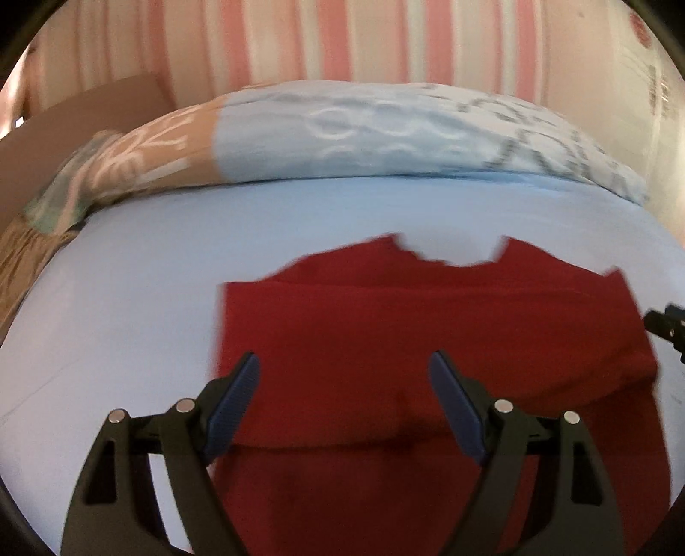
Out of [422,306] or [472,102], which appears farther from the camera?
[472,102]

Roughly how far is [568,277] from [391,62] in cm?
130.5

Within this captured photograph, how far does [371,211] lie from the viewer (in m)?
0.345

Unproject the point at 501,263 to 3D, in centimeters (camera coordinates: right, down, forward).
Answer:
(16.8, -1.8, 24.2)

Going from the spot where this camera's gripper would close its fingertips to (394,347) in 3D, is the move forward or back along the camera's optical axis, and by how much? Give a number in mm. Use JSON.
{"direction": "forward", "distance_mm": 50}

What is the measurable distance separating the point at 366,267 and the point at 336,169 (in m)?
0.260

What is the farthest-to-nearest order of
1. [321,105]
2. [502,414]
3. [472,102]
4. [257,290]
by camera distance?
[472,102] > [321,105] > [257,290] > [502,414]

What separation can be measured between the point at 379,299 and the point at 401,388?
0.079 meters

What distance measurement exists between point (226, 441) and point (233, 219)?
1.150 feet

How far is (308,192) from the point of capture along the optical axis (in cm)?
40.5

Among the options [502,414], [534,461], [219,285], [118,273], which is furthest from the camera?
[118,273]

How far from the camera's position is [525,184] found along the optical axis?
1.309ft

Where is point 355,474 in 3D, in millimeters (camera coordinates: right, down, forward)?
(7, 109, 120)

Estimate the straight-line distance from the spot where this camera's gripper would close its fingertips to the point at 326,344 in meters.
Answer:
0.058

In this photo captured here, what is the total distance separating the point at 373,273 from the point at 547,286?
7.17 inches

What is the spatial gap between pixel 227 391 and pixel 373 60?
143.8 centimetres

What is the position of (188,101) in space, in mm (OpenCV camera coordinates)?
(-912, -1060, 1087)

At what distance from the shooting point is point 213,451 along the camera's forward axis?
61 mm

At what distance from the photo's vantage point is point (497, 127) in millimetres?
388

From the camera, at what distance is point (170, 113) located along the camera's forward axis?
48.6 cm

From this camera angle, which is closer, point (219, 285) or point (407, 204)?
point (219, 285)

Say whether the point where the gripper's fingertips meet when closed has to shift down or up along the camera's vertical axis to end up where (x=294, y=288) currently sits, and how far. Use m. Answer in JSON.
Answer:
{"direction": "up", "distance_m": 0.028}

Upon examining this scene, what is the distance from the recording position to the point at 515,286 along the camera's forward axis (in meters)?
0.215

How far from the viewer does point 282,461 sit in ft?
0.413

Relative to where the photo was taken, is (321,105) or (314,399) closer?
(314,399)

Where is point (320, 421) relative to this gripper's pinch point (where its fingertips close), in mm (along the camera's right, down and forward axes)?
(-14, 51, 14)

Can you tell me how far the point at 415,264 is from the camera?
0.809ft
